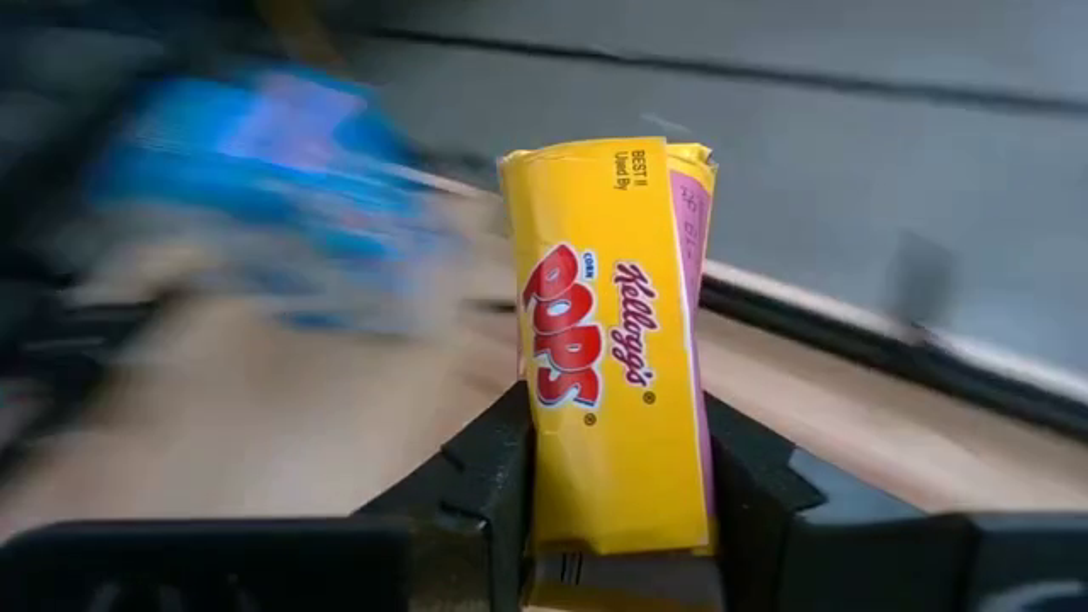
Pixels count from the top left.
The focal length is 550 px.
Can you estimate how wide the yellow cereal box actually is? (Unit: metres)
0.025 m.
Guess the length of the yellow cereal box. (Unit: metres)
0.062 m.
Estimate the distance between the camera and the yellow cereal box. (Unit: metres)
0.084 m.
